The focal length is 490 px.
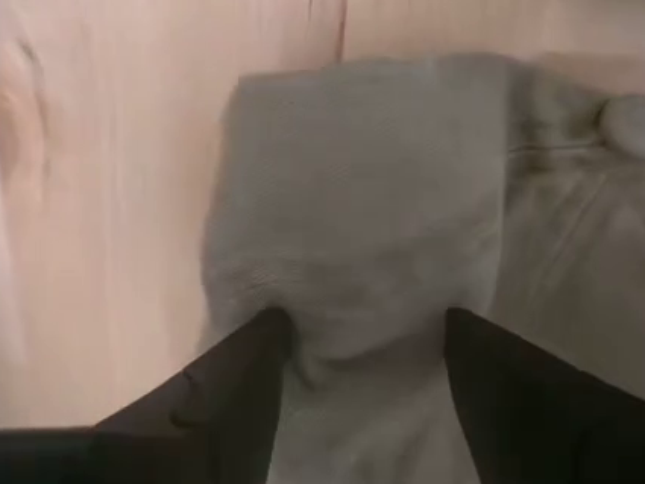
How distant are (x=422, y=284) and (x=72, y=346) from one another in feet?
0.357

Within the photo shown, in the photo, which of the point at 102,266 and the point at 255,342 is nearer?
the point at 255,342

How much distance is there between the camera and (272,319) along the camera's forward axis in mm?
96

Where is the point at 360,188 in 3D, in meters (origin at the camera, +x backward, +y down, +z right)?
(-0.118, -0.013, 0.009)

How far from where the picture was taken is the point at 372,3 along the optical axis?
0.118 metres

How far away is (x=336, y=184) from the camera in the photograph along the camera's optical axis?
118mm

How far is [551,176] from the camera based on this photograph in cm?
12.2

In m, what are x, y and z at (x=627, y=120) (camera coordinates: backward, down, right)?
(-0.116, -0.029, 0.072)

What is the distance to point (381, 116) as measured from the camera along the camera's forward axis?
115 millimetres

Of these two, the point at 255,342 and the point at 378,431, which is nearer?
the point at 255,342

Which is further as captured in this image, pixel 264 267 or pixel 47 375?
pixel 47 375

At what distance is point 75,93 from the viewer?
127mm

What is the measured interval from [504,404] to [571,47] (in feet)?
0.290

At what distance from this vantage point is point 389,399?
0.402 ft

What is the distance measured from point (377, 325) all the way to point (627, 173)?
2.82 inches

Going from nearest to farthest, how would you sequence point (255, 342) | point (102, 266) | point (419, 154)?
point (255, 342) < point (419, 154) < point (102, 266)

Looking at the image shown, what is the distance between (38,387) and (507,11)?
0.174 meters

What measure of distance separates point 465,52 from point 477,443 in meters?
0.087

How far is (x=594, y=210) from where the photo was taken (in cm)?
12.2

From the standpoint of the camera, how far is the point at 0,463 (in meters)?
0.035

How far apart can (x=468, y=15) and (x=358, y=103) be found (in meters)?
0.034

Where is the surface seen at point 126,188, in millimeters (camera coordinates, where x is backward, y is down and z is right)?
(-135, -14, -53)

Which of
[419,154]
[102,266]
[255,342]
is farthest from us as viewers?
[102,266]
